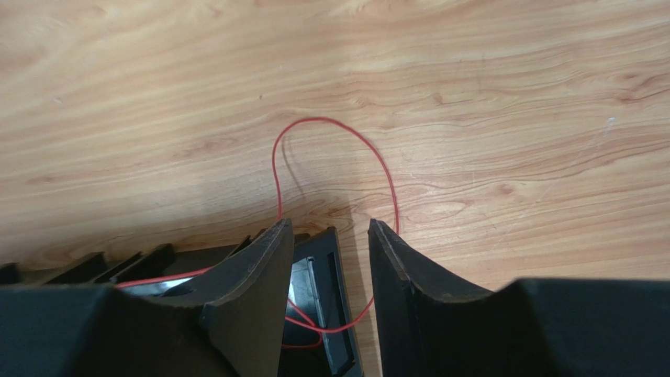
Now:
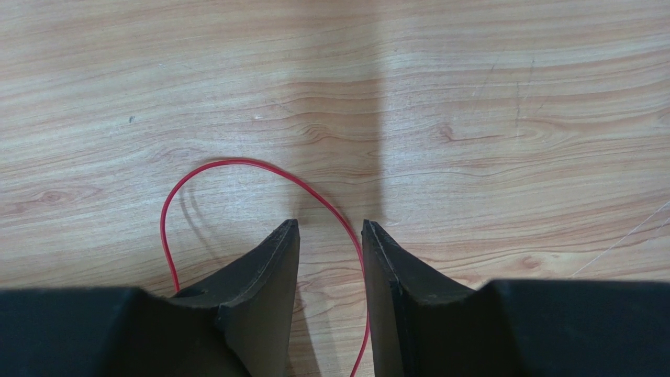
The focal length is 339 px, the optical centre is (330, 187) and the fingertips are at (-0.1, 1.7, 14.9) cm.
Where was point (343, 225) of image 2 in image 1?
[380, 161]
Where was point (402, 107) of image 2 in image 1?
[411, 84]
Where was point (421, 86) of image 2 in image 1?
[421, 72]
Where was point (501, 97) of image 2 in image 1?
[468, 77]
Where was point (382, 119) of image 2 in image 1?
[400, 92]
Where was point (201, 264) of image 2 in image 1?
[289, 191]
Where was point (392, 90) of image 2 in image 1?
[405, 75]
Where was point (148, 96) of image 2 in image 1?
[271, 83]
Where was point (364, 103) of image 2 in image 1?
[389, 83]
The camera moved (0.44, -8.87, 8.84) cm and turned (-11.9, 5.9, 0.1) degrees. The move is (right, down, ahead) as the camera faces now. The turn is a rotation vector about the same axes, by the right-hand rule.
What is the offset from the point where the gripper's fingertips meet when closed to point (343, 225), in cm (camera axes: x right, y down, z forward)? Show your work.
Match in image 1: (380, 161)
Lens distortion: small
Without the rotation = (380, 161) rotated by (11.9, -5.9, -0.1) degrees = (346, 88)
Parallax in y = 88 - 225 = -137 px
Pixels from centre = 88 - 187 = -99 px
Depth = (focal length · move down - pixels from centre · move ahead) / parallax = (339 · (-8.87) - (-99) · 8.84) / (-137) = (-3006.93 - (-875.16)) / (-137) = -2131.77 / (-137) = 15.6 cm
Right of the camera = (x - centre x) · depth / focal length = (343 - 330) · 15.6 / 339 = 0.6 cm
Down from the camera = (y - centre y) · depth / focal length = (225 - 187) · 15.6 / 339 = 1.7 cm
From the fingertips = (right, down, depth) - fingertips = (0.6, 1.7, 15.6) - (-0.1, 1.7, 14.9) = (0.7, 0.0, 0.7) cm
Would the fingertips close on that exact spot? yes
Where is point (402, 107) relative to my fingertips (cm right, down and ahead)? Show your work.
Match in image 1: (411, 84)
Lens distortion: small
Without the rotation = (411, 84) rotated by (11.9, -5.9, -0.1) degrees = (380, 4)
Parallax in y = 4 - 107 = -103 px
Pixels from centre = 4 - 187 = -183 px
Depth = (focal length · move down - pixels from centre · move ahead) / parallax = (339 · (-8.87) - (-183) · 8.84) / (-103) = (-3006.93 - (-1617.72)) / (-103) = -1389.21 / (-103) = 13.5 cm
Right of the camera = (x - centre x) · depth / focal length = (402 - 330) · 13.5 / 339 = 2.9 cm
Down from the camera = (y - centre y) · depth / focal length = (107 - 187) · 13.5 / 339 = -3.2 cm
From the fingertips = (right, down, depth) - fingertips = (2.9, -3.2, 13.5) - (-0.1, 1.7, 14.9) = (3.0, -4.9, -1.4) cm
Would the fingertips close on that exact spot? no
